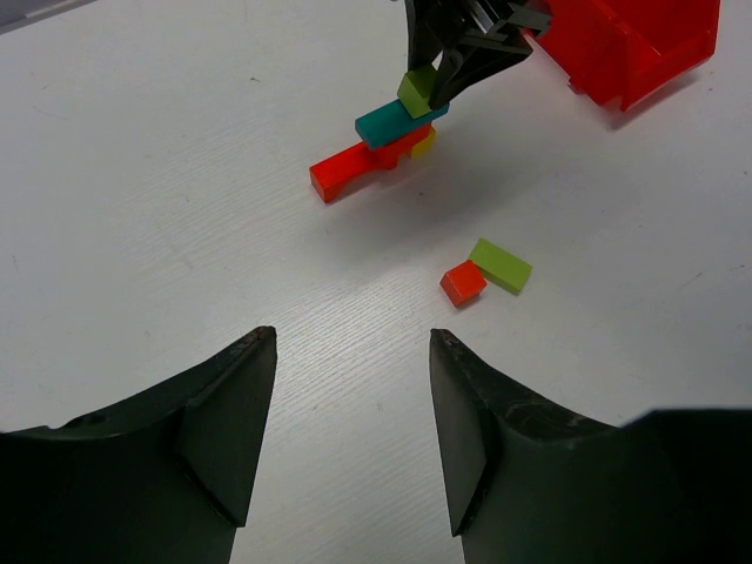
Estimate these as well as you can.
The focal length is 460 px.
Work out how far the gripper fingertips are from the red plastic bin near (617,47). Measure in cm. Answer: 39.7cm
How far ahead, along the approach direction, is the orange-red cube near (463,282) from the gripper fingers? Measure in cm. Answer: 15.0cm
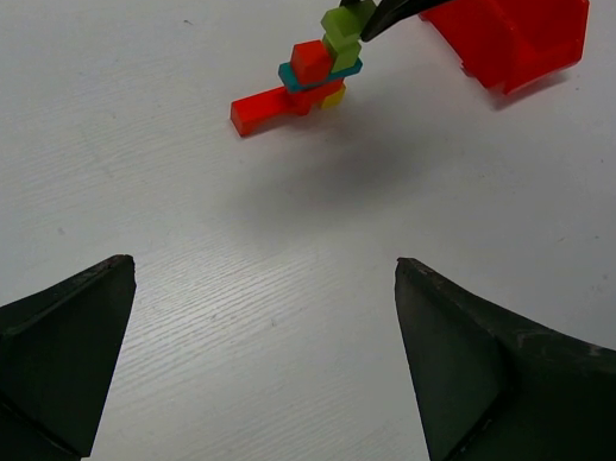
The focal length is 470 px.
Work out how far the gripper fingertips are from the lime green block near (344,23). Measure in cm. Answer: 26.9cm
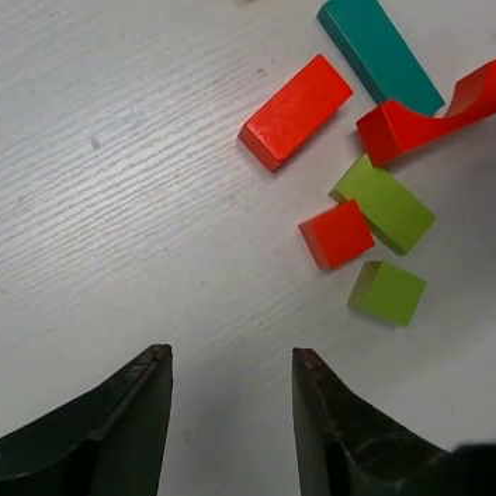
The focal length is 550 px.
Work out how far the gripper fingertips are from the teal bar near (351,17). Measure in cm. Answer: 20.3cm
